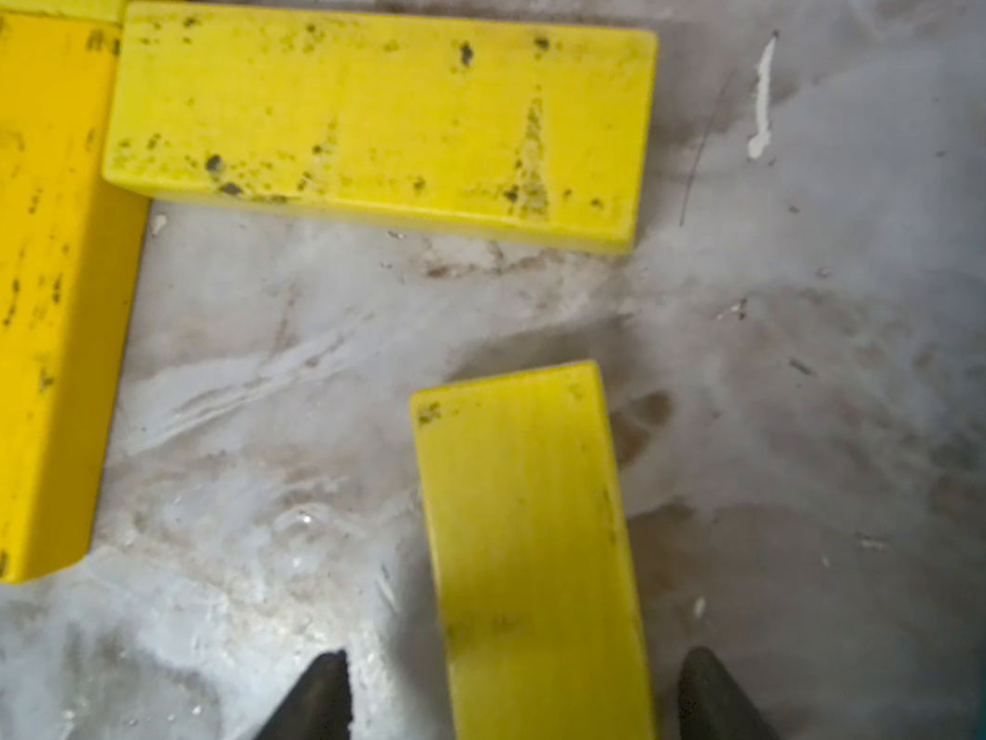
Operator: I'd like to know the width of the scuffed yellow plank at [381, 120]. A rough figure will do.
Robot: Probably around 3 centimeters.
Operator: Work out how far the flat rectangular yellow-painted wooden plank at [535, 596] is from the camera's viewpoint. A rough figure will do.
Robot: Roughly 9 centimeters.
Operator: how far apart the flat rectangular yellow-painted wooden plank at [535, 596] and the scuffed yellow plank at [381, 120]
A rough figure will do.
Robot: Somewhere around 7 centimeters.
